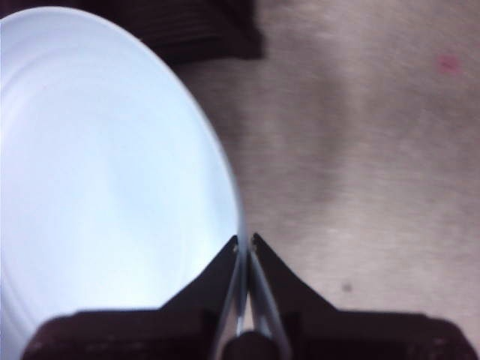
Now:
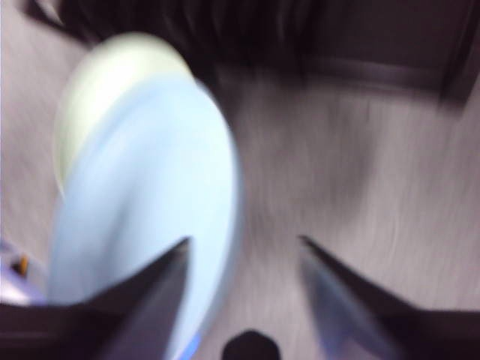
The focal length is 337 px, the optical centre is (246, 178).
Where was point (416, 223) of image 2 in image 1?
[269, 186]
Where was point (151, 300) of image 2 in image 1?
on the gripper
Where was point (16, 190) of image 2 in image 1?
out of view
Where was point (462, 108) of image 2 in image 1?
[274, 50]
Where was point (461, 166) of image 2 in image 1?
[292, 113]
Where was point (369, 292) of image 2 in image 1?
on the gripper
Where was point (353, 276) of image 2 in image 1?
on the gripper
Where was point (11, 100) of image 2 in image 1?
out of view
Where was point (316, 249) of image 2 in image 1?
on the gripper
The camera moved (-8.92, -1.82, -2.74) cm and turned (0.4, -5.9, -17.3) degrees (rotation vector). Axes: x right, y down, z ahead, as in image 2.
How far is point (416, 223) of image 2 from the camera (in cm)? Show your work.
Same point in image 1: (269, 186)
Lens distortion: small
With the camera's turn undone = (269, 186) rotated by (-0.4, 5.9, 17.3) degrees = (300, 200)
Parallax in x = 300 - 416 = -116 px
Pixels from centre = 300 - 246 = 54 px
Depth = (focal length * move right - pixels from centre * move ahead) / parallax = (337 * (-8.92) - 54 * (-2.74)) / (-116) = (-3006.04 - (-147.96)) / (-116) = -2858.08 / (-116) = 24.6 cm
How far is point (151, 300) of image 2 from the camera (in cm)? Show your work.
Same point in image 1: it moves with the camera, so can't triangulate
Depth: about 8.5 cm
